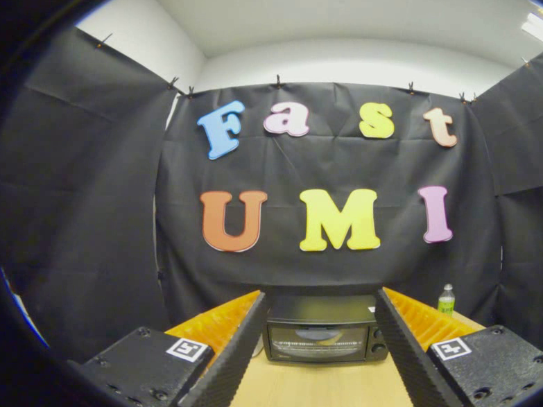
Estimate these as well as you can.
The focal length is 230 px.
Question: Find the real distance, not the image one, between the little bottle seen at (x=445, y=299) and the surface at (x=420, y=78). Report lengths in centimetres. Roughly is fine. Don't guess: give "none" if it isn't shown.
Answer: It's about 194 centimeters.

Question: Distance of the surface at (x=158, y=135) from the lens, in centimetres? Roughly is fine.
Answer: Approximately 110 centimeters.

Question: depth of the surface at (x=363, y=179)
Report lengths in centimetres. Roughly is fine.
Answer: 99 centimeters, roughly.

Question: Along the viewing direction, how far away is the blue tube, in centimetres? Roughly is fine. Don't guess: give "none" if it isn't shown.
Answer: none

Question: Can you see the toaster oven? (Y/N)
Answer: Y

